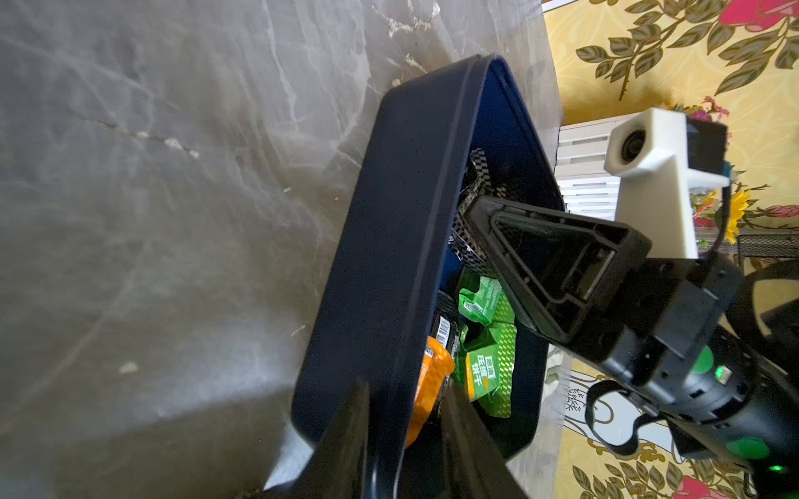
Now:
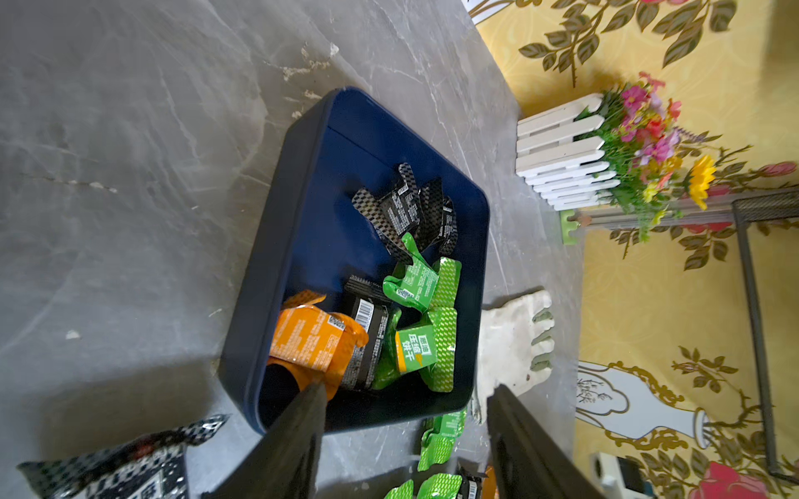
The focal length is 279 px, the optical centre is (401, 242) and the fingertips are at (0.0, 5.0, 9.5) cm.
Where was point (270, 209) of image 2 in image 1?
[364, 199]
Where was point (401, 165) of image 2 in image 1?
[474, 150]
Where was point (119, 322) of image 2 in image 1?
[189, 346]
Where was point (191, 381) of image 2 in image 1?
[267, 421]
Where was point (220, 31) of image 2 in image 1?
out of view
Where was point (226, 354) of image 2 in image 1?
[304, 384]
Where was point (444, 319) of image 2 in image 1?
[503, 336]
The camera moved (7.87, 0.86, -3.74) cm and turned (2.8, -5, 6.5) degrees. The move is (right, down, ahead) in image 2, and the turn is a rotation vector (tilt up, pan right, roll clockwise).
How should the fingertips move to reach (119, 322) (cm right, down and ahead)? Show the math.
Same point in image 1: (189, 346)
Lens distortion: small
Corrected for the turn = (189, 346) rotated by (-2.8, 5, -6.5) degrees = (234, 377)
Disparity in x = 234 − 119 = 115 px
Pixels from centre = 234 − 401 = -167 px
Depth = (focal length × move right − pixels from centre × move ahead) ÷ disparity = (279 × 7.87 − (-167) × (-3.74)) ÷ 115 = (2195.73 − 624.58) ÷ 115 = 1571.15 ÷ 115 = 13.7 cm
Right of the camera ≈ -13.9 cm
Down from the camera ≈ 3.7 cm
From the fingertips = (right, down, depth) − fingertips = (-13.9, 3.7, 13.7) − (0.0, 5.0, 9.5) = (-13.9, -1.3, 4.2) cm
Between the fingers? no
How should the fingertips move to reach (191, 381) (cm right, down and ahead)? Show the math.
Same point in image 1: (267, 421)
Lens distortion: small
Corrected for the turn = (267, 421) rotated by (-2.8, 5, -6.5) degrees = (313, 447)
Disparity in x = 313 − 191 = 122 px
Pixels from centre = 313 − 401 = -88 px
Depth = (focal length × move right − pixels from centre × move ahead) ÷ disparity = (279 × 7.87 − (-88) × (-3.74)) ÷ 122 = (2195.73 − 329.12) ÷ 122 = 1866.61 ÷ 122 = 15.3 cm
Right of the camera ≈ -11.6 cm
Down from the camera ≈ 7.2 cm
From the fingertips = (right, down, depth) − fingertips = (-11.6, 7.2, 15.3) − (0.0, 5.0, 9.5) = (-11.6, 2.2, 5.8) cm
Between the fingers? no
